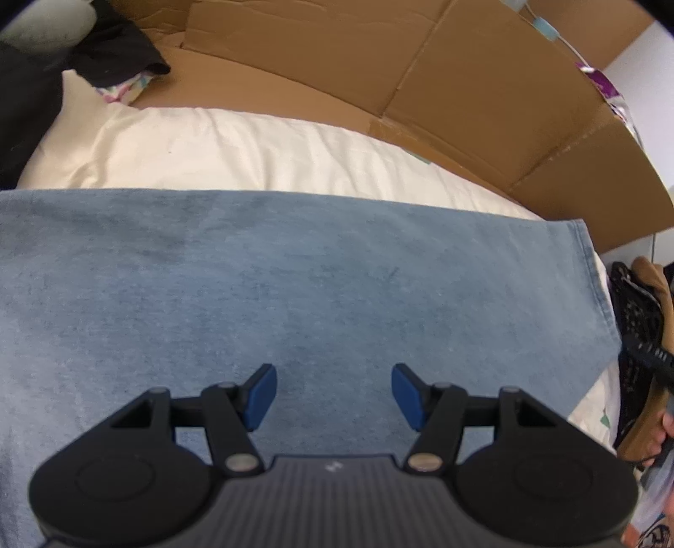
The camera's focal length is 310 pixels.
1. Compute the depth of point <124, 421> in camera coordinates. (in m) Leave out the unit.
0.068
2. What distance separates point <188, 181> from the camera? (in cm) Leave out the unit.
21.1
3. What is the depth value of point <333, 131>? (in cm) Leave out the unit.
28.0
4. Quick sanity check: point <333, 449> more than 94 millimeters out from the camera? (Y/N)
Y.
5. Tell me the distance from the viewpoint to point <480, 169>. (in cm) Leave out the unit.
38.6
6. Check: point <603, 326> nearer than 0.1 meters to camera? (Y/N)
N.
